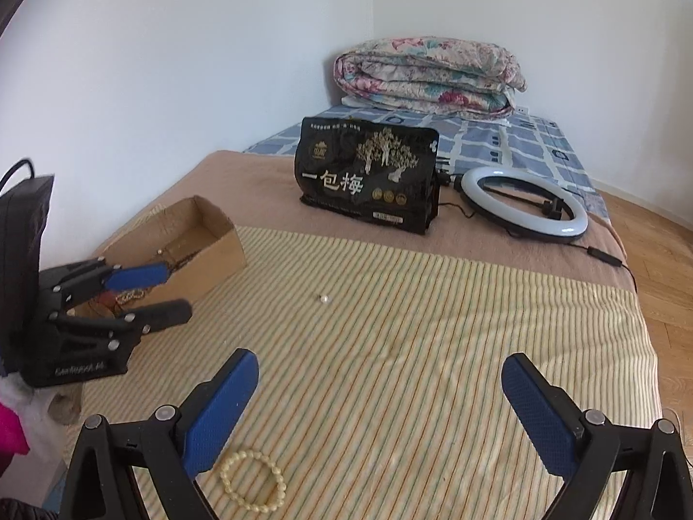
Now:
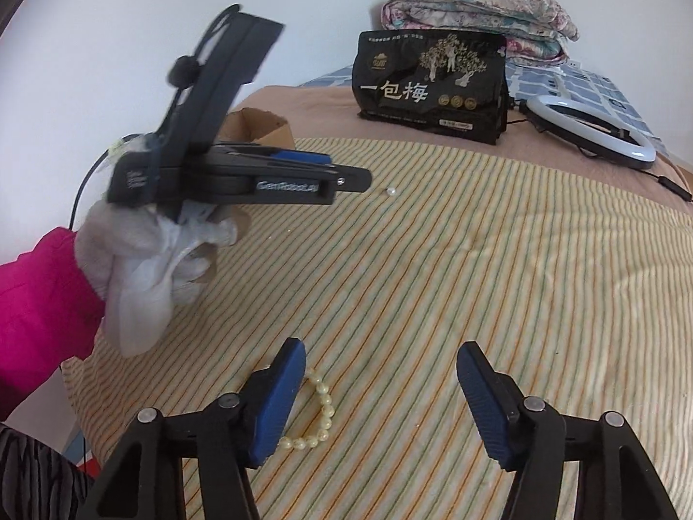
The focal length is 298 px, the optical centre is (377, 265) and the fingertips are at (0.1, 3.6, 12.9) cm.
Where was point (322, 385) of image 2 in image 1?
[276, 468]
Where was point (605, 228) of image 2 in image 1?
[516, 323]
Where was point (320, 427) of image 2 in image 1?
[277, 498]
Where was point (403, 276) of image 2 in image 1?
[332, 383]
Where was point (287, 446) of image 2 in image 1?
[255, 510]
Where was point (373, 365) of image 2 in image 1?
[311, 454]
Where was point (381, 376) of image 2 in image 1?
[317, 461]
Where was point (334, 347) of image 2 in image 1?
[282, 440]
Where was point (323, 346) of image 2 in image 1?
[273, 439]
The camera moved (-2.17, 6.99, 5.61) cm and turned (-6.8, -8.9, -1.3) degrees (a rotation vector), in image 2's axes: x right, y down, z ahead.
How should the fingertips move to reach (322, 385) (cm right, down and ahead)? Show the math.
In image 1: (276, 468)
Lens distortion: too large to triangulate
Depth by eye: about 17.0 cm
Right of the camera: about -3.4 cm
Down from the camera: about 7.3 cm
Offset = (right, down, depth) - fingertips = (-3.4, 7.3, 17.0) - (0.1, 3.6, 12.9) = (-3.5, 3.7, 4.1) cm
Between the fingers? no
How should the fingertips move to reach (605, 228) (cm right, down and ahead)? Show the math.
In image 1: (516, 323)
Lens distortion: too large to triangulate
Depth by eye: about 22.6 cm
Right of the camera: about 22.2 cm
Down from the camera: about -3.6 cm
Offset = (right, down, depth) - fingertips = (22.2, -3.6, 22.6) - (0.1, 3.6, 12.9) = (22.1, -7.2, 9.7) cm
Between the fingers? no
